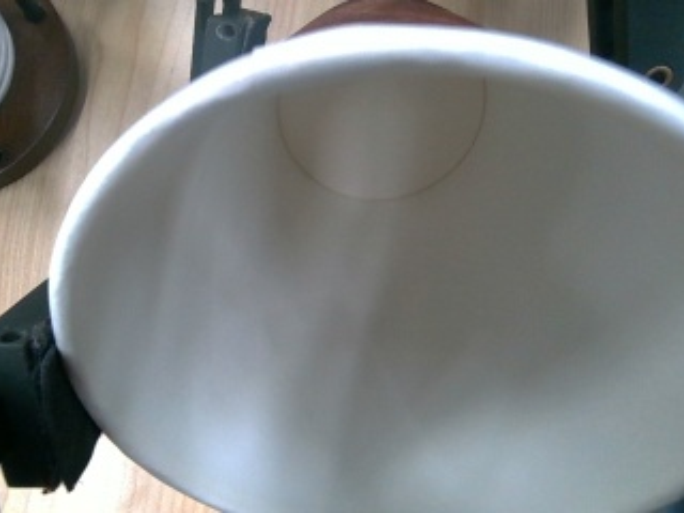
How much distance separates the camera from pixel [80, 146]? 19.2 cm
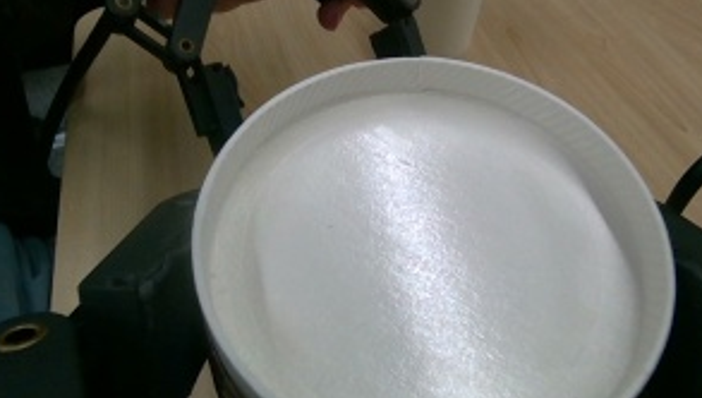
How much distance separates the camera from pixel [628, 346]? 7.2 cm
